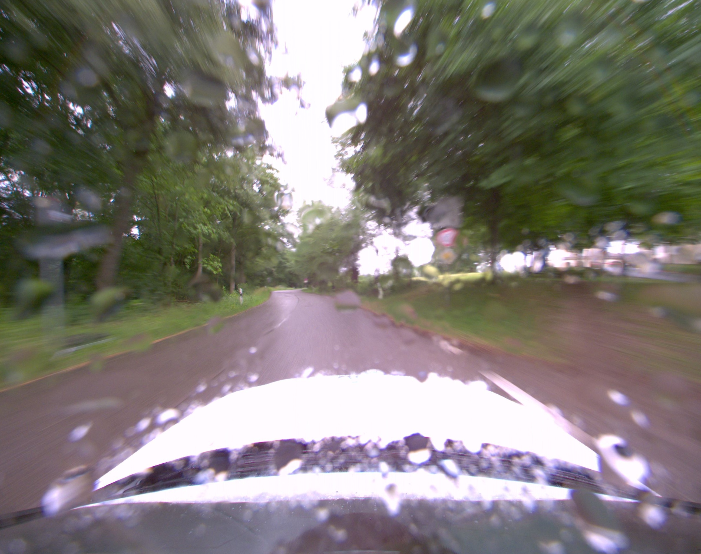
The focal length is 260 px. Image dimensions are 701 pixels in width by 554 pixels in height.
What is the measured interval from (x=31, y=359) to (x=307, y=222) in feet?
123

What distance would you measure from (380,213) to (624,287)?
780 centimetres

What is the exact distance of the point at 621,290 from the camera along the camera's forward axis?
6633 mm

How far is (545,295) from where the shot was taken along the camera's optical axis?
7.17m

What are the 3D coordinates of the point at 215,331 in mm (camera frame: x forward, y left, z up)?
(7580, 4043, -1587)

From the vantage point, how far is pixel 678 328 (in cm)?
485

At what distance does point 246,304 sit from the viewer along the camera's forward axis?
1428 centimetres

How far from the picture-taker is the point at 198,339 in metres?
6.64

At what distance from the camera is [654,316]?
519cm

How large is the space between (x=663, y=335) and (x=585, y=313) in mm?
1351

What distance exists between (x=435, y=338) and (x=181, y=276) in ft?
58.8

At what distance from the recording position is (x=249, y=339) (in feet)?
21.5

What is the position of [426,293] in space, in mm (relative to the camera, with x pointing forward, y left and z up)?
(11391, -3063, -780)

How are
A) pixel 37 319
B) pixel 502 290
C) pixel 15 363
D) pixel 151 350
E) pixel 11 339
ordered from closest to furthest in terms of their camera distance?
pixel 15 363
pixel 11 339
pixel 37 319
pixel 151 350
pixel 502 290

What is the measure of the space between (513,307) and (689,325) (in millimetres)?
2888

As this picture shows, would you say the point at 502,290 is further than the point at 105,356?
Yes

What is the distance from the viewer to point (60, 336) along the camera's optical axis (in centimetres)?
517

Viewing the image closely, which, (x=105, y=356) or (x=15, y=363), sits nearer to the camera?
(x=15, y=363)

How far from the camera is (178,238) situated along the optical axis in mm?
17592

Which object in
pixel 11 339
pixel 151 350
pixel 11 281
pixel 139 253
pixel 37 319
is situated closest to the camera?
pixel 11 339

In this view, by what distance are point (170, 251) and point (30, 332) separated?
12.3 meters

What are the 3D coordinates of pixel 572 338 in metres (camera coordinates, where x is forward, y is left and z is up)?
(5.25, -4.35, -1.24)

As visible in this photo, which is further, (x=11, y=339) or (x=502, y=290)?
(x=502, y=290)
